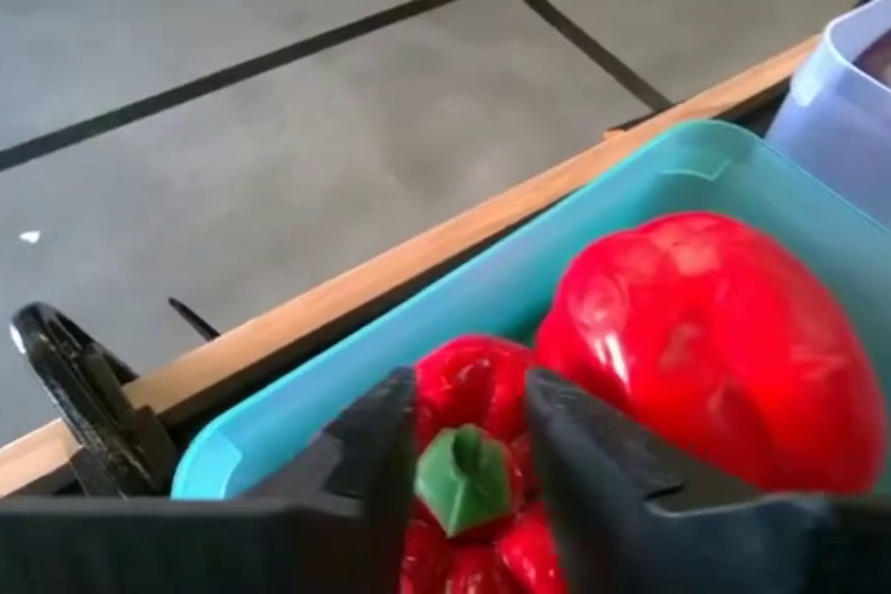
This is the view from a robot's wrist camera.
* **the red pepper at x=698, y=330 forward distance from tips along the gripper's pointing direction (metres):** 0.017
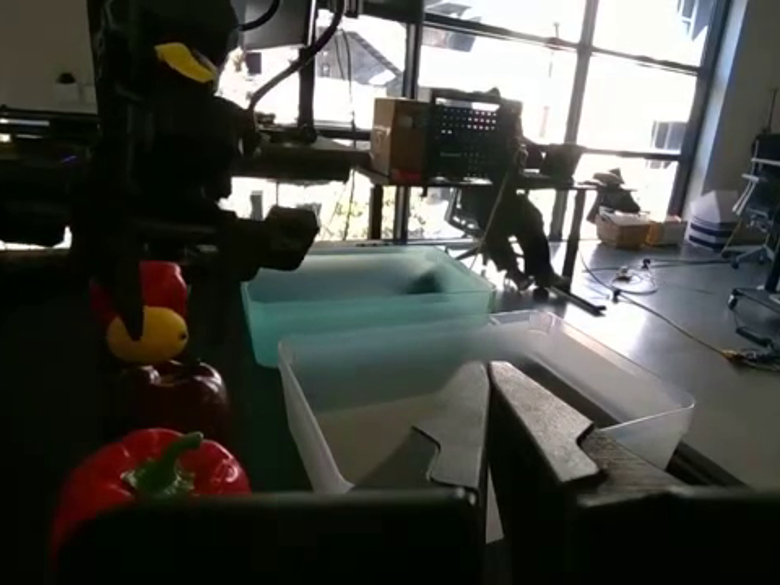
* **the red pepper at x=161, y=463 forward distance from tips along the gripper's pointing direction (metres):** 0.092
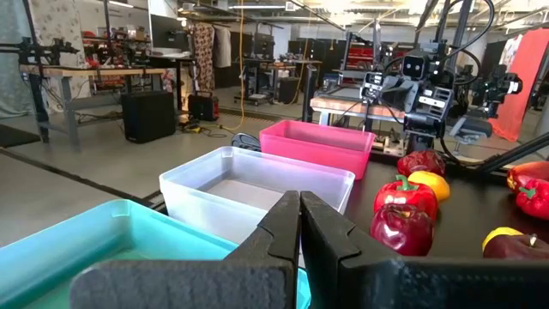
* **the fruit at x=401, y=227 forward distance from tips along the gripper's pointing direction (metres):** 0.198
